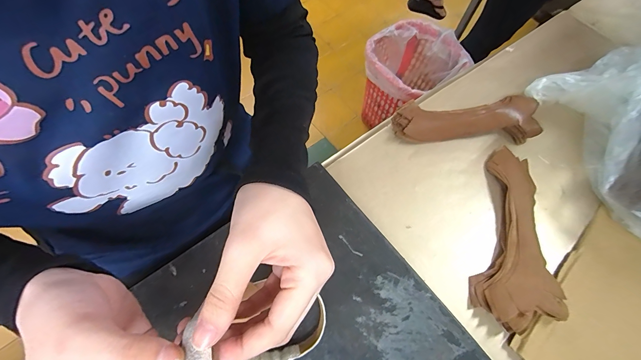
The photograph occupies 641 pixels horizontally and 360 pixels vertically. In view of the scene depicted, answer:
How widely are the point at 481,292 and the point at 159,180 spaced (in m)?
0.364

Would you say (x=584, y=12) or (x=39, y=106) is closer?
(x=39, y=106)

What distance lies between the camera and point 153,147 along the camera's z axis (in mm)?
254

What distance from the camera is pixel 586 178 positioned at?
394 mm

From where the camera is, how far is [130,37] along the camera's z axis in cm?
19.2

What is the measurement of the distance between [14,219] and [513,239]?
19.11 inches

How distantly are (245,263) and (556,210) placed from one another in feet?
1.373

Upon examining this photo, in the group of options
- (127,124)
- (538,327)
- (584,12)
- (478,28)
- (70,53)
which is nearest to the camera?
(70,53)

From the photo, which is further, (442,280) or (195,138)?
(442,280)

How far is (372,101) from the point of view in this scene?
111.4 cm

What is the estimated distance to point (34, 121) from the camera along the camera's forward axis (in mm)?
190

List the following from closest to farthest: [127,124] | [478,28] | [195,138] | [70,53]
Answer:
[70,53] < [127,124] < [195,138] < [478,28]

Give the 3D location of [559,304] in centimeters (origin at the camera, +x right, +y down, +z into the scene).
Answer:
(26.0, 13.5, 31.5)

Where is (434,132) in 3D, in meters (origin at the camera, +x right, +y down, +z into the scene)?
(0.162, -0.068, 0.412)

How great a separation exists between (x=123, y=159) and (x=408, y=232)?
1.018 feet

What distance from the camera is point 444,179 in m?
0.398

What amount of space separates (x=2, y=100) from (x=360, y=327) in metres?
0.324

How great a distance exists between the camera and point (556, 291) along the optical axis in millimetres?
321

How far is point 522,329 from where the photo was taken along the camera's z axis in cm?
30.5

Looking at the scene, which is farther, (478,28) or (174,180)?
(478,28)

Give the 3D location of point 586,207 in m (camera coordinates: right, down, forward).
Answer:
(0.352, 0.037, 0.385)

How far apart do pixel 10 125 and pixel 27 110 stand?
0.013 meters

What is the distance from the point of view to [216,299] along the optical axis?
0.508 feet
